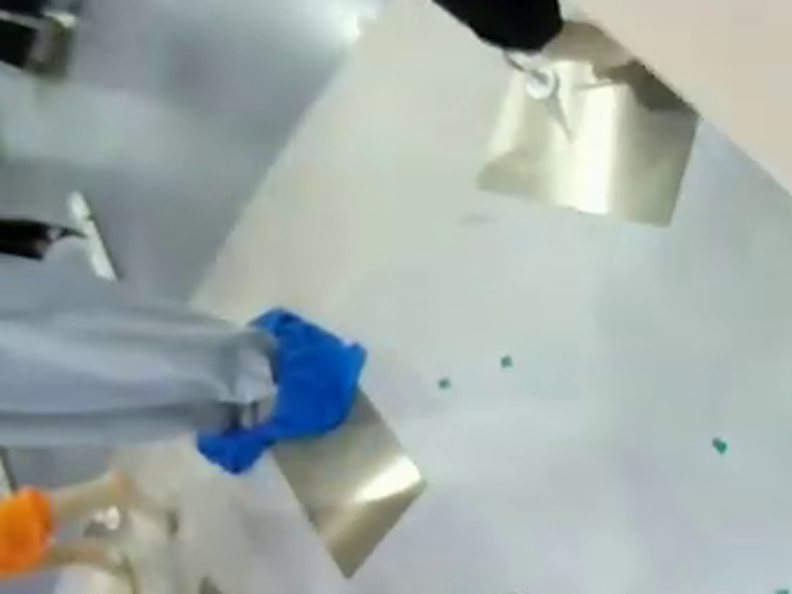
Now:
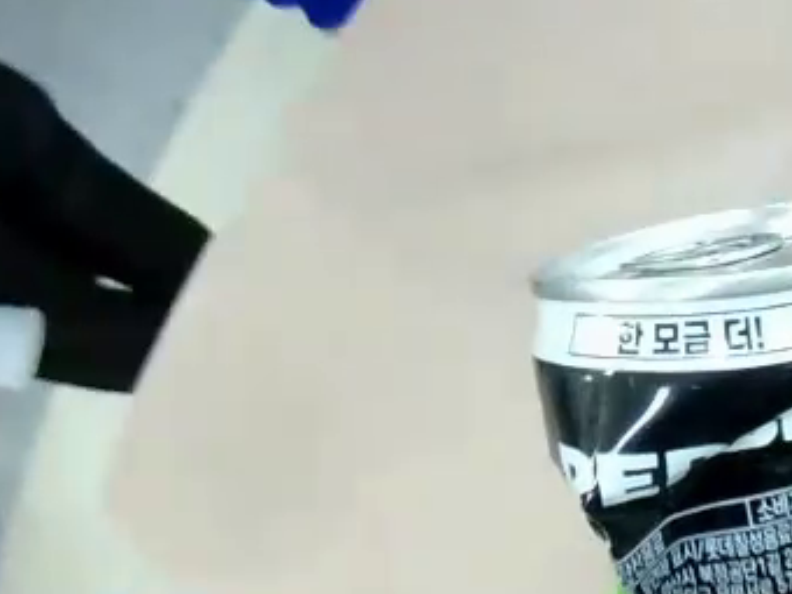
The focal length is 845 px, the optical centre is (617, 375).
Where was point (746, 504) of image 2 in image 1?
moved
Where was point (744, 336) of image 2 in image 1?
out of view
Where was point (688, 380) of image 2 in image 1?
moved
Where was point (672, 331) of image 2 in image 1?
moved
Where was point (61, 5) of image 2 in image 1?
out of view
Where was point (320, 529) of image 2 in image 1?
out of view
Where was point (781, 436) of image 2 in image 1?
out of view
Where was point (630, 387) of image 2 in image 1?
moved
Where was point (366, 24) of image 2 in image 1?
out of view
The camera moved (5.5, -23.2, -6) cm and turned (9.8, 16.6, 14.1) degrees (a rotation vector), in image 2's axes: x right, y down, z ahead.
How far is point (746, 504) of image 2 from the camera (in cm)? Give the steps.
Same point in image 1: it moved, so can't triangulate
Depth by eye ≈ 9.7 cm
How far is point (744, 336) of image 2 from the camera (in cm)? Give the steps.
Same point in image 1: out of view, so can't triangulate
Depth by eye ≈ 9.2 cm
